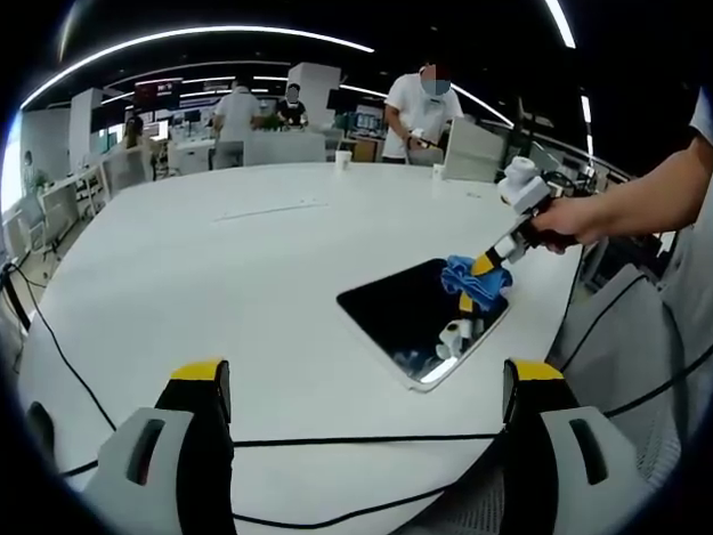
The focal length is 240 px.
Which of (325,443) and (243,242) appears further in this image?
(243,242)

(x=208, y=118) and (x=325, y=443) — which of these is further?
(x=208, y=118)

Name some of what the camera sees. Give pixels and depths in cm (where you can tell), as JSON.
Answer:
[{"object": "mirror", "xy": [426, 319]}, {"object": "paper cup", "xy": [345, 156], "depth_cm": 102.9}, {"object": "black cable", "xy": [332, 440]}, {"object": "white tabletop", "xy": [217, 281], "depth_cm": 32.0}]

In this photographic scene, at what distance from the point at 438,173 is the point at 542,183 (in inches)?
43.20

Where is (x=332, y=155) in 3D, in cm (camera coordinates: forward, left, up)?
(303.6, 33.3, 151.7)

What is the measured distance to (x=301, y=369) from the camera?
224 mm

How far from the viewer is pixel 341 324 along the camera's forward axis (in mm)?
283

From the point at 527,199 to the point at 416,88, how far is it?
1.706 m

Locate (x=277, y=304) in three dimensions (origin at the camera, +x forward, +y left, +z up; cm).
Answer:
(29.9, 10.2, -4.7)

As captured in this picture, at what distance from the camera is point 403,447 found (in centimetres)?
16.2

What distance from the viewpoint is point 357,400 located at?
0.659 feet

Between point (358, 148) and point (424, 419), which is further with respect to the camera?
point (358, 148)

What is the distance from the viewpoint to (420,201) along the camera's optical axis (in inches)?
30.70

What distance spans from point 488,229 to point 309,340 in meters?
0.629

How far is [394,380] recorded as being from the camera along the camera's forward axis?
22.3cm

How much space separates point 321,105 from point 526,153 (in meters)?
4.204

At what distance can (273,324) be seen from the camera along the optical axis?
0.882 feet

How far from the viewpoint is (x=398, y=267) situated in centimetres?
40.2
